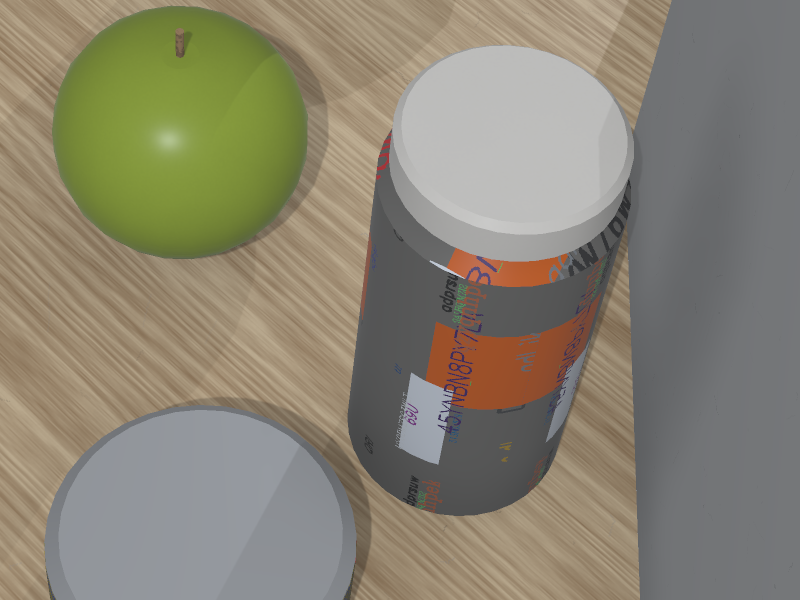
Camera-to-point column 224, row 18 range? approx. 23.0 in
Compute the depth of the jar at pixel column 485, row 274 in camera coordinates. approx. 18.3 in
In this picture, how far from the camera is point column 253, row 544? approx. 20.5 in
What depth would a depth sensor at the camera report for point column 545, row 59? approx. 18.9 in
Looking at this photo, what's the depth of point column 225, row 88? approx. 22.2 in
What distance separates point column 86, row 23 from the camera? approx. 26.2 in
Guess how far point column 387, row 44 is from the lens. approx. 26.5 in
